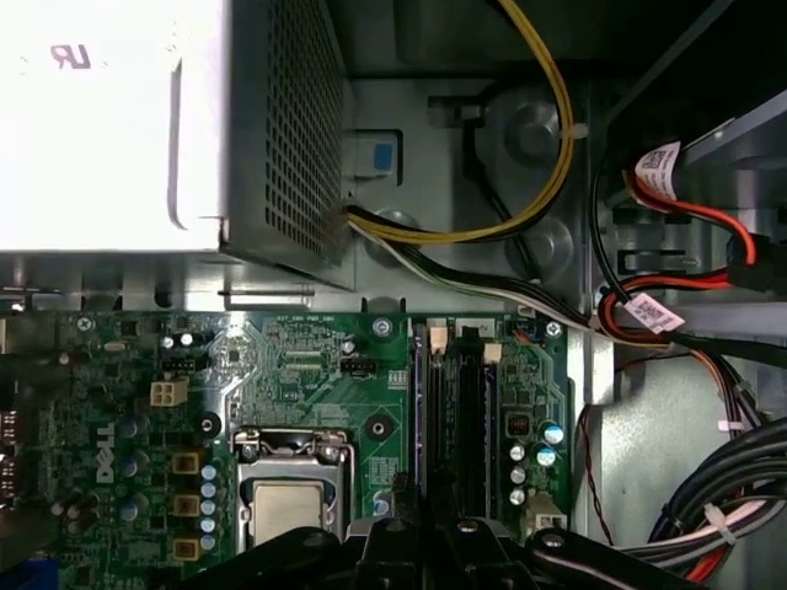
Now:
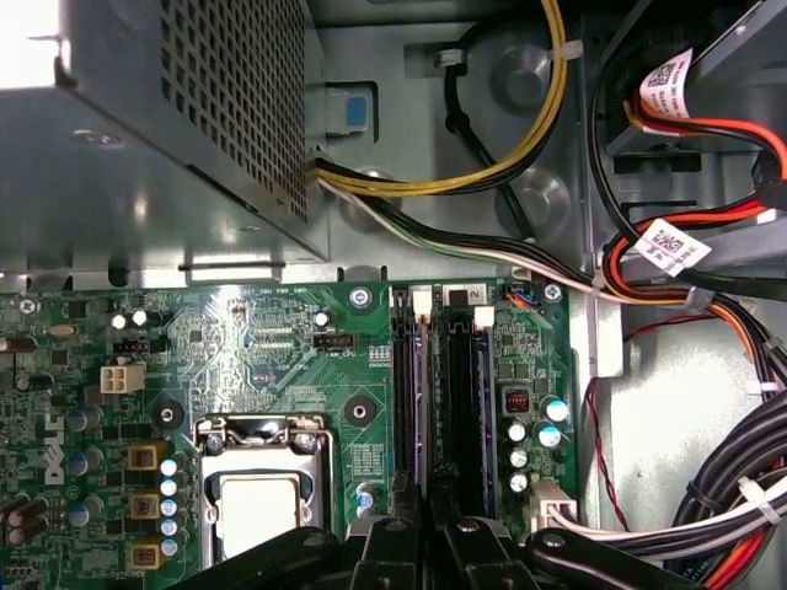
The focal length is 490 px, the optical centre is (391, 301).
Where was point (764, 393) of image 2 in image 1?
[731, 431]
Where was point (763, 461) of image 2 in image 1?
[726, 491]
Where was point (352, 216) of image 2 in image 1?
[376, 251]
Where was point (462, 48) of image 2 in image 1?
[481, 104]
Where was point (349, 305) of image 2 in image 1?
[372, 334]
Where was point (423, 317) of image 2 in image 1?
[439, 350]
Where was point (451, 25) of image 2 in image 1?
[471, 80]
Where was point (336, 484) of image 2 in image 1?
[355, 492]
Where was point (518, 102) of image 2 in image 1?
[529, 153]
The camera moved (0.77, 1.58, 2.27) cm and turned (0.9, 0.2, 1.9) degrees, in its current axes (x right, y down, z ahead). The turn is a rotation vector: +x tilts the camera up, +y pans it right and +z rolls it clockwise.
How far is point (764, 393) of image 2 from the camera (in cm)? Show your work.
In image 1: (731, 431)
Lens distortion: small
Corrected for the turn = (731, 431) rotated by (-0.9, -0.2, -1.9) degrees = (734, 428)
Parallax in y = 428 - 393 = 35 px
Pixels from centre = 428 - 301 = 127 px
Depth = (focal length · move down - pixels from centre · move ahead) / parallax = (490 · 1.58 - 127 · 2.27) / 35 = (774.2 - 288.29) / 35 = 485.91 / 35 = 13.9 cm
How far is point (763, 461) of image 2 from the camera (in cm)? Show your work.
In image 1: (726, 491)
Lens distortion: small
Corrected for the turn = (726, 491) rotated by (-0.9, -0.2, -1.9) degrees = (732, 488)
Parallax in x = 732 - 763 = -31 px
Pixels from centre = 732 - 391 = 341 px
Depth = (focal length · move right - pixels from centre · move ahead) / parallax = (490 · 0.77 - 341 · 2.27) / (-31) = (377.3 - 774.07) / (-31) = -396.77 / (-31) = 12.8 cm
